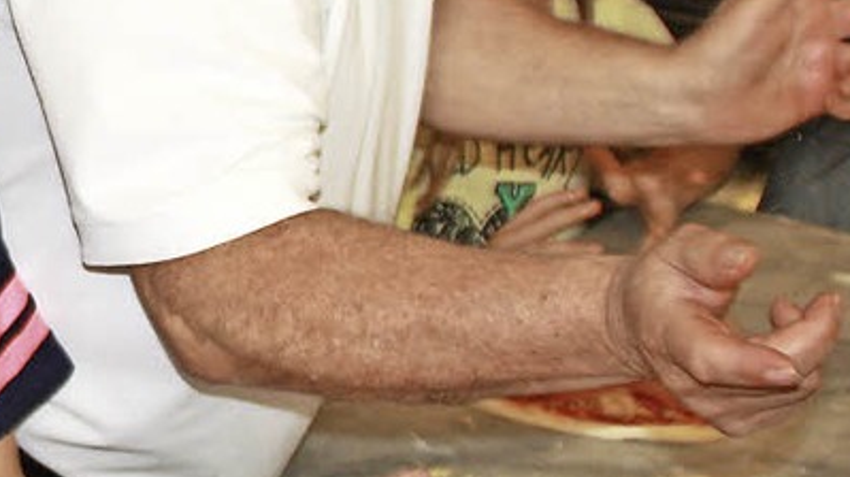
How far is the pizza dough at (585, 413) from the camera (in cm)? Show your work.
Edges: (482, 410), (708, 423)
True size ≈ 17.8 cm
Size in pixels = sqrt((708 - 482)^2 + (423 - 410)^2) = 226 px
Focal length ≈ 2350 px
Distance from the camera = focal length * true size / size in pixels = 2350 * 17.8 / 226 = 185.1 cm
